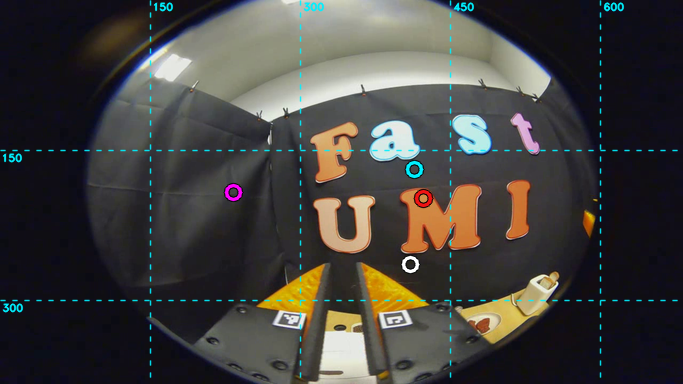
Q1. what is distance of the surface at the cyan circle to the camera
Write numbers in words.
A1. Six hundred sixty-six millimetres

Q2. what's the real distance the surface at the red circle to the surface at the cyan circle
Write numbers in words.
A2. One hundred forty-one millimetres

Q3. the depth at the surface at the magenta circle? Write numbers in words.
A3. Seven hundred twenty millimetres

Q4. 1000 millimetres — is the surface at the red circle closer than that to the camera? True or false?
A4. True

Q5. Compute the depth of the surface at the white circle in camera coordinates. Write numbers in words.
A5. Six hundred thirty-one millimetres

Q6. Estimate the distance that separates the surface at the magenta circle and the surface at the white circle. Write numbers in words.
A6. Nine hundred nine millimetres

